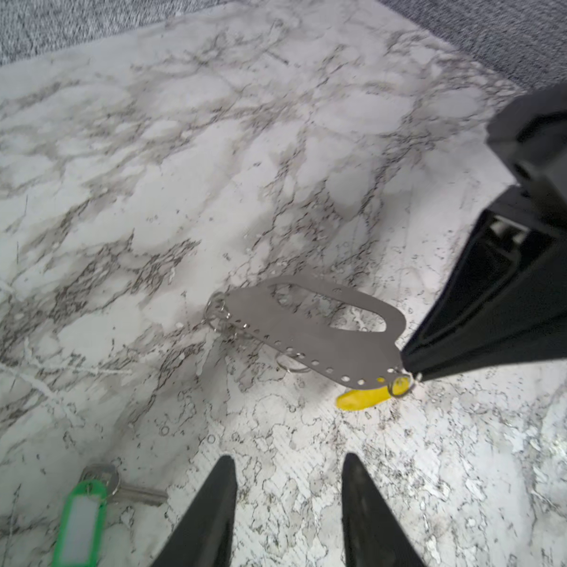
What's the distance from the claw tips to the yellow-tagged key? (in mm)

97 mm.

